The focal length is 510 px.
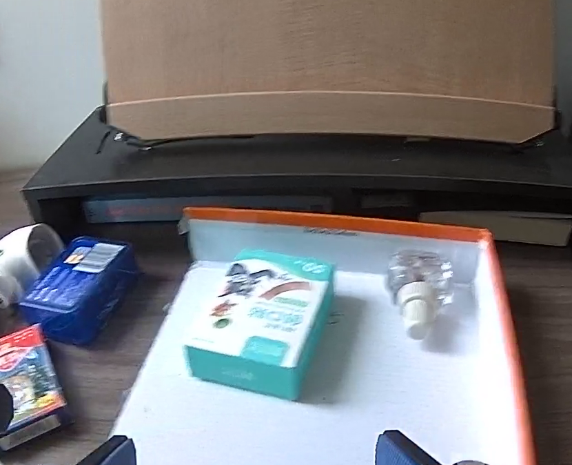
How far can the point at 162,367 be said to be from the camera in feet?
1.064

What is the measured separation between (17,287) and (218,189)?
0.178m

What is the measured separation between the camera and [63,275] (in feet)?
1.193

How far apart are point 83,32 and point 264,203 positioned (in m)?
0.332

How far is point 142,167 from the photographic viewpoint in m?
0.408

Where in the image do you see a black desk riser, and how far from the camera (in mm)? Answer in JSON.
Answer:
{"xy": [322, 167], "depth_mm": 391}

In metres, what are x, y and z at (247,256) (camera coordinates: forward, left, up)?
(0.368, 0.028, -0.017)

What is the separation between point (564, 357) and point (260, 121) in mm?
298

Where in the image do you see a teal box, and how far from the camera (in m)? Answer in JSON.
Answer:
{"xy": [263, 319], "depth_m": 0.312}

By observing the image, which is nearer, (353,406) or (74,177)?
(353,406)

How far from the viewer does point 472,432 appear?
0.272m

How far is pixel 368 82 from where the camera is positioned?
417 mm

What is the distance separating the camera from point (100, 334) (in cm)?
35.5

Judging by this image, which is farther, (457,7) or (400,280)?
(457,7)

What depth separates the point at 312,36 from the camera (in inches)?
16.05

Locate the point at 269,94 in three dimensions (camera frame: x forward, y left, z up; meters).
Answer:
(0.412, 0.013, 0.114)

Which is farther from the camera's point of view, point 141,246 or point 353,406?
point 141,246

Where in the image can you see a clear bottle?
(418, 284)

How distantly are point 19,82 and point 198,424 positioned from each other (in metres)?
0.503

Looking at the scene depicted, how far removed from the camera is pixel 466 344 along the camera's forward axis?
1.085 feet

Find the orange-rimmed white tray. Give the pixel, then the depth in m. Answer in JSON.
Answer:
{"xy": [509, 355], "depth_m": 0.261}
